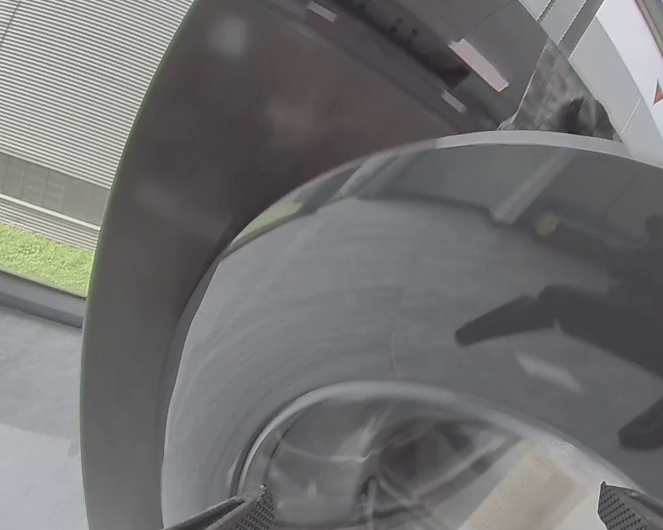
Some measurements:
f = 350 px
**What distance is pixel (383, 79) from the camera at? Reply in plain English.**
Pixel (383, 79) lies at roughly 0.211 m from the camera.

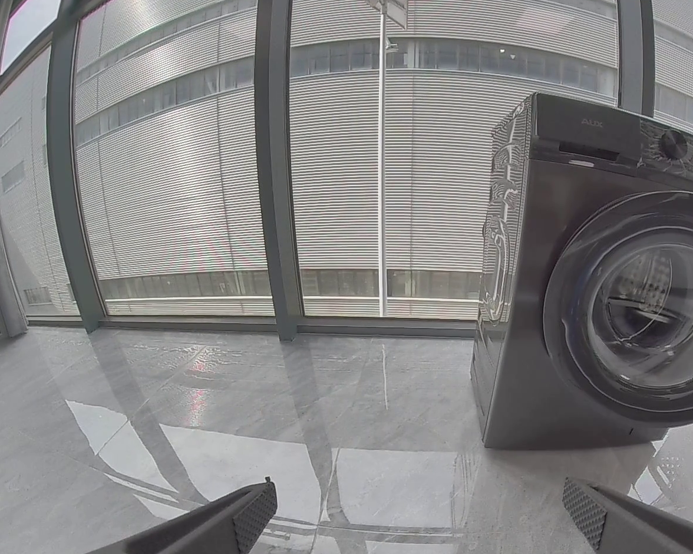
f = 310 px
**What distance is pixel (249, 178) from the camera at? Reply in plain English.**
Pixel (249, 178) lies at roughly 1.379 m from the camera.

